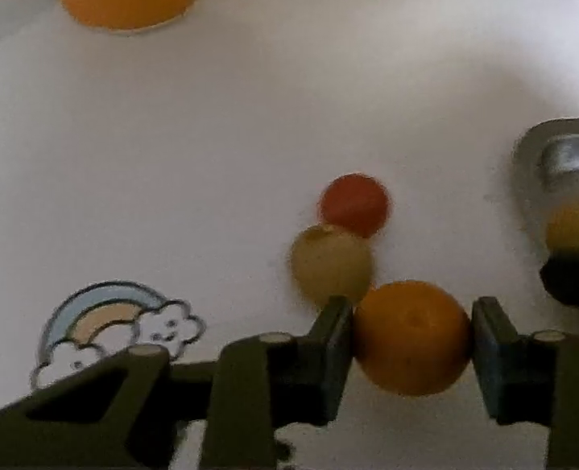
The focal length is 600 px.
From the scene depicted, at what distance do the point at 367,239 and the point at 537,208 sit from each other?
0.230ft

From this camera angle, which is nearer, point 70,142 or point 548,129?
point 70,142

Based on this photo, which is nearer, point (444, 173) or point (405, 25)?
point (444, 173)

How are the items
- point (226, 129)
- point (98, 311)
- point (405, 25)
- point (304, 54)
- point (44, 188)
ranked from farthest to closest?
point (405, 25), point (304, 54), point (226, 129), point (44, 188), point (98, 311)

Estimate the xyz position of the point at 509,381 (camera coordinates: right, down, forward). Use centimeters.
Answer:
(4.1, 2.9, 10.6)

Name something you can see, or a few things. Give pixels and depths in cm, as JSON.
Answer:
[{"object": "yellow-green fruit", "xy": [332, 263], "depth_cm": 18.0}, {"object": "small red fruit", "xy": [356, 203], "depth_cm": 20.0}]

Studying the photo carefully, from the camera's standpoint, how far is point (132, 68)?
252mm

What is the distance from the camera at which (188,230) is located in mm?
207

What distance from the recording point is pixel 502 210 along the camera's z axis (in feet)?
0.76

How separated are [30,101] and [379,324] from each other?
0.579 ft

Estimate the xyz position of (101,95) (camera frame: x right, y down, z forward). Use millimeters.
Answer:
(-81, -56, 240)

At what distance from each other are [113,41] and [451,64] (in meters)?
0.17

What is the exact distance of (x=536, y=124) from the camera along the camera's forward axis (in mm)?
267

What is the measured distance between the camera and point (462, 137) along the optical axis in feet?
0.83

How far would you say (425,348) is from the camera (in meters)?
0.14

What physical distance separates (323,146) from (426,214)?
50 millimetres

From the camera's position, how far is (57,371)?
170mm

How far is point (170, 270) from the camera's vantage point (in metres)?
0.20
